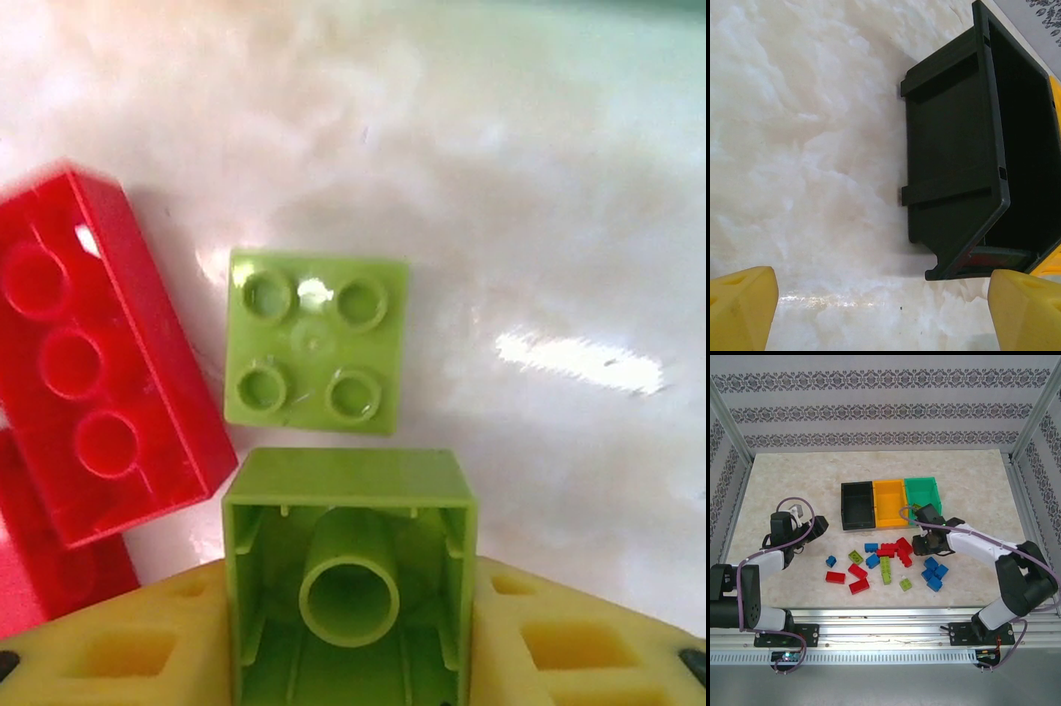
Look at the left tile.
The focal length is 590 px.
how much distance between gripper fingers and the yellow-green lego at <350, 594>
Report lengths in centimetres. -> It measures 0.9 cm.
